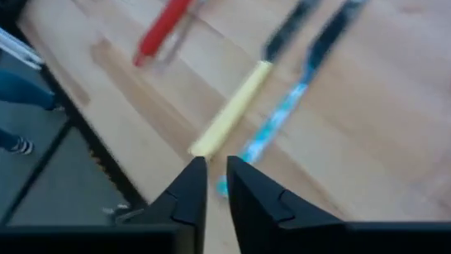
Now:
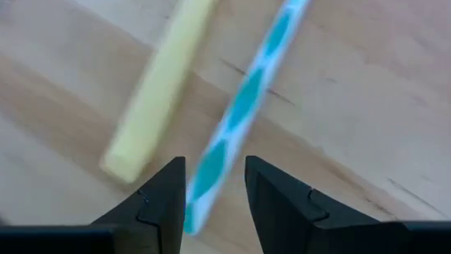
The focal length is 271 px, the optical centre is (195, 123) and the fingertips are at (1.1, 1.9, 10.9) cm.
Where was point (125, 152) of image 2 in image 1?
[201, 145]
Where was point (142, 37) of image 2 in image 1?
[224, 94]
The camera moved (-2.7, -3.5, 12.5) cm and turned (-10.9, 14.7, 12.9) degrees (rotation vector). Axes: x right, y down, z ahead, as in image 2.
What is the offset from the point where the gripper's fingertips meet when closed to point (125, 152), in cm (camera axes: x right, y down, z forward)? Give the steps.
Same point in image 1: (201, 145)
Lens distortion: small
Corrected for the turn = (201, 145) rotated by (10.9, -14.7, -12.9) degrees = (130, 99)
Shift in y = 99 − 152 = -53 px
Pixels from centre = 99 − 123 = -24 px
Depth = (focal length × move down − pixels from centre × move ahead) ÷ shift = (271 × (-3.5) − (-24) × 12.5) ÷ (-53) = (-948.5 − (-300)) ÷ (-53) = -648.5 ÷ (-53) = 12.2 cm
Right of the camera = (x − centre x) × depth ÷ focal length = (125 − 195) × 12.2 ÷ 271 = -3.2 cm
Down from the camera = (y − centre y) × depth ÷ focal length = (152 − 123) × 12.2 ÷ 271 = 1.3 cm
Offset = (right, down, depth) − fingertips = (-3.2, 1.3, 12.2) − (1.1, 1.9, 10.9) = (-4.3, -0.6, 1.3) cm
Would closing now pinch that exact spot? maybe
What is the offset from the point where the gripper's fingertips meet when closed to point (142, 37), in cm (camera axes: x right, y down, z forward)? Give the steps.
Same point in image 1: (224, 94)
Lens distortion: small
Corrected for the turn = (224, 94) rotated by (10.9, -14.7, -12.9) degrees = (141, 42)
Shift in y = 42 − 37 = 5 px, too small to triangulate
Depth ≈ 13.0 cm
Right of the camera = (x − centre x) × depth ÷ focal length = (142 − 195) × 13.0 ÷ 271 = -2.5 cm
Down from the camera = (y − centre y) × depth ÷ focal length = (37 − 123) × 13.0 ÷ 271 = -4.1 cm
Offset = (right, down, depth) − fingertips = (-2.5, -4.1, 13.0) − (1.1, 1.9, 10.9) = (-3.6, -6.0, 2.1) cm
Would closing now pinch that exact spot? no
